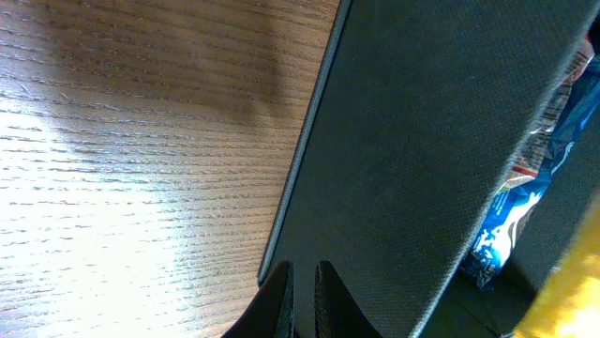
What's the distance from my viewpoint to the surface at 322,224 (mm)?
119 mm

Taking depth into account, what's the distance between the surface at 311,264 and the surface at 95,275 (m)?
0.084 m

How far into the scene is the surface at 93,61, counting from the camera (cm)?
8.8 cm

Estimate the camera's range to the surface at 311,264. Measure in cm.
12.3 cm

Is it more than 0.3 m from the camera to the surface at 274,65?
nope

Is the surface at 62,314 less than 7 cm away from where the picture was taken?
nope

